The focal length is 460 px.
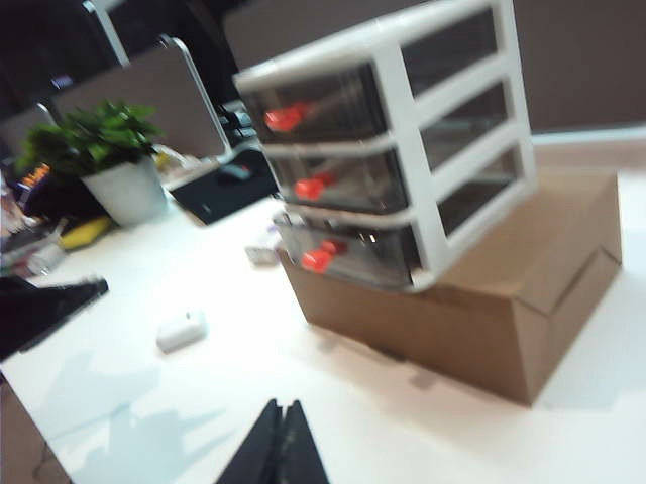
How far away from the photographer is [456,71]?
294mm

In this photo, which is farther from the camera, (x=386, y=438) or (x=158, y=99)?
(x=158, y=99)

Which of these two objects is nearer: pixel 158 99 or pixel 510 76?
pixel 510 76

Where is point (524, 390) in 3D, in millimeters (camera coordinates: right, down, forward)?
(126, 97, 296)

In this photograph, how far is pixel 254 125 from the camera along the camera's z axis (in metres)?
0.339

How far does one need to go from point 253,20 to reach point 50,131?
471mm

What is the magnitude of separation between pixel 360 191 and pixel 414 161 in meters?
0.039

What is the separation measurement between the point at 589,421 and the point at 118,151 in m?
0.944

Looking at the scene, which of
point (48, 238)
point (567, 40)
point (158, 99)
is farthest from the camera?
point (158, 99)

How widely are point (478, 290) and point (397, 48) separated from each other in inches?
5.82

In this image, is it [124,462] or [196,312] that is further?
[196,312]

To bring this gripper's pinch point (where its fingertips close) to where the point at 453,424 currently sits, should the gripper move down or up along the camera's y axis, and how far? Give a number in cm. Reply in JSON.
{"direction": "down", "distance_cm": 8.6}

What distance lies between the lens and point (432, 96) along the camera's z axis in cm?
27.7

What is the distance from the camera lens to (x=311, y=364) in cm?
41.1

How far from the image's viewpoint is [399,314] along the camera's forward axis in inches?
13.60

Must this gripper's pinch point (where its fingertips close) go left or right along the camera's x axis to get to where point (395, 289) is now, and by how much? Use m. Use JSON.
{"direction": "right", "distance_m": 0.052}

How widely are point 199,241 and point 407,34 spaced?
0.624 metres

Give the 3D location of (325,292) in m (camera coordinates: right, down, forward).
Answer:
(-0.003, 0.047, 0.409)

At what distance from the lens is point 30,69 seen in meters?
3.435

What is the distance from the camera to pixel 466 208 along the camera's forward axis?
33.7cm

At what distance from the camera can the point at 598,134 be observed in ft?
2.113

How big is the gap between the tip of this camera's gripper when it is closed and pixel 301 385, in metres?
0.309

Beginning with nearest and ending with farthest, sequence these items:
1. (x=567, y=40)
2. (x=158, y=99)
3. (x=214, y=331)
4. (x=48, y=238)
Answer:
(x=214, y=331) → (x=567, y=40) → (x=48, y=238) → (x=158, y=99)

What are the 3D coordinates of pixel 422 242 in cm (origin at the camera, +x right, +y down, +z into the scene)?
(5.9, 0.1, 29.1)

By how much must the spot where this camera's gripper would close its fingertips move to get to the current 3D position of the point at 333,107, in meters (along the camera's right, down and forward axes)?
(0.012, -0.116, 0.175)

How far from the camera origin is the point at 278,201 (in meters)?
0.860

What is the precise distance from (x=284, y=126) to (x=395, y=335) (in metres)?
0.186
